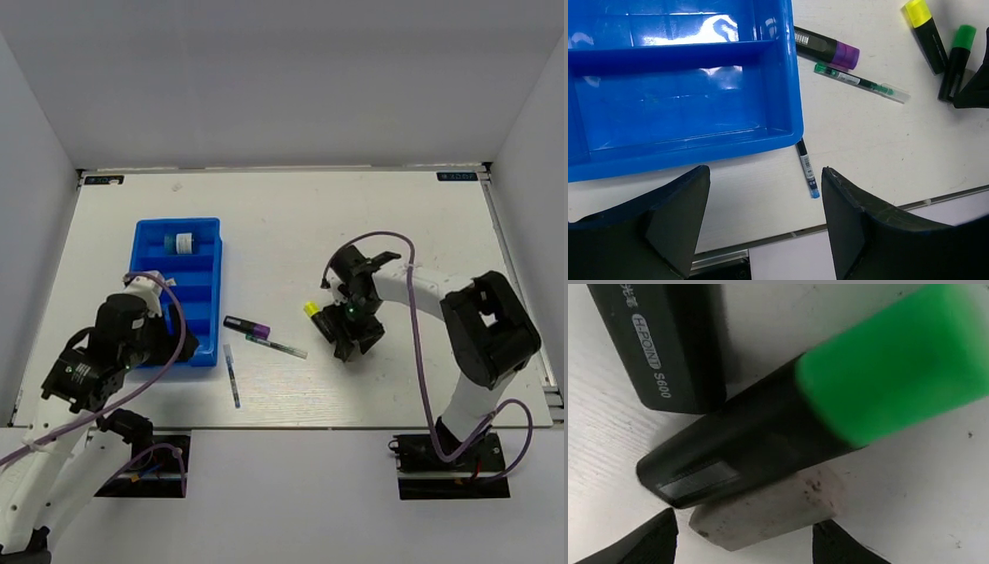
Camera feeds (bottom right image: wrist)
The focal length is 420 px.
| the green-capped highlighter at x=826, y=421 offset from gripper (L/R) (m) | right: 0.021 |
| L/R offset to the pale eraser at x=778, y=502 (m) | right: 0.011 |
